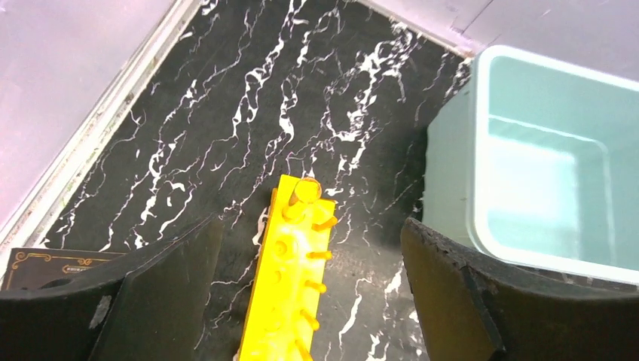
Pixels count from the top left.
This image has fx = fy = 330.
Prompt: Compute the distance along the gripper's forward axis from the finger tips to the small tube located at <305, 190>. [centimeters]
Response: Approx. 11.2 centimeters

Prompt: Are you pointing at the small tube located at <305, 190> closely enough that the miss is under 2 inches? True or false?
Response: False

